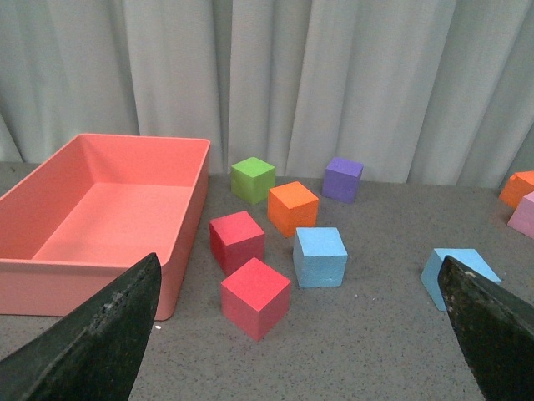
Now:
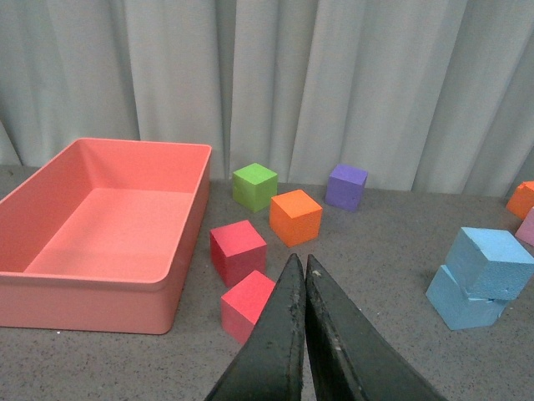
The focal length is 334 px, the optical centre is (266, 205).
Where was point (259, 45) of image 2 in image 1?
[255, 41]
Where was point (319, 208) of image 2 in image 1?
[316, 199]
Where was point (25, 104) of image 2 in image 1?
[26, 101]
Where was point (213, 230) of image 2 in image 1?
[212, 221]
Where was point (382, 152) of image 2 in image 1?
[377, 145]
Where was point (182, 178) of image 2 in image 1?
[181, 172]
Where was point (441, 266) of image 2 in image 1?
[434, 254]
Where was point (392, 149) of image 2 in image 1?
[387, 142]
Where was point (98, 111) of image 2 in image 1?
[98, 108]
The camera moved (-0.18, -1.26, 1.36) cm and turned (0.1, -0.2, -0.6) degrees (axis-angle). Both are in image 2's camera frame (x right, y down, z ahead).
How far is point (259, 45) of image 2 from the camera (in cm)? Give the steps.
Same point in image 1: (255, 41)
Lens distortion: small
Corrected for the turn = (255, 41) rotated by (-0.1, 0.2, 0.6) degrees = (258, 42)
Disparity in y = 42 − 45 = -3 px, too small to triangulate
Estimated depth ≈ 55.3 cm
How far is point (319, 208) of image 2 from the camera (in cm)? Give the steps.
Same point in image 1: (316, 199)
Lens distortion: small
Corrected for the turn = (316, 199) rotated by (-0.1, 0.2, 0.6) degrees = (317, 200)
Disparity in y = 200 − 208 = -8 px, too small to triangulate
Estimated depth ≈ 52.6 cm
